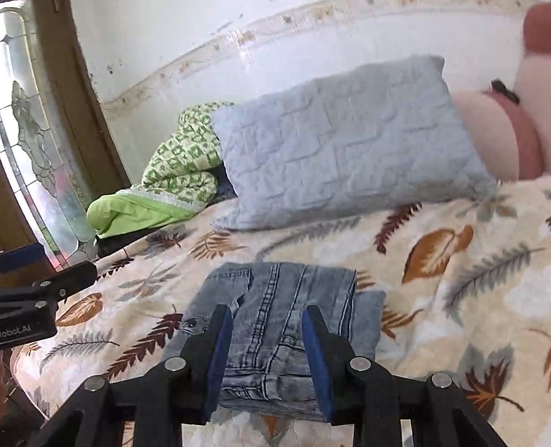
[INFO] camera depth of point (255, 12): 798 mm
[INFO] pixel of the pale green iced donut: no pale green iced donut visible
[INFO] camera range to the folded jeans @ (303, 286): 343 mm
